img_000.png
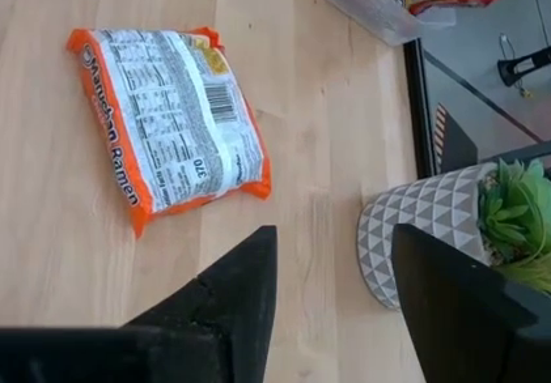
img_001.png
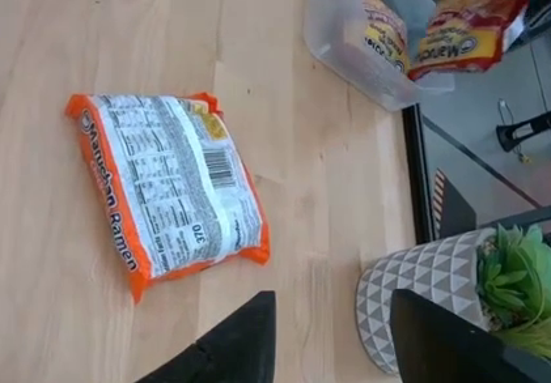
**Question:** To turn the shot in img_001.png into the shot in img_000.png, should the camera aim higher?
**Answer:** No

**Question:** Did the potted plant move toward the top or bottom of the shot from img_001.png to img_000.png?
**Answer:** Top

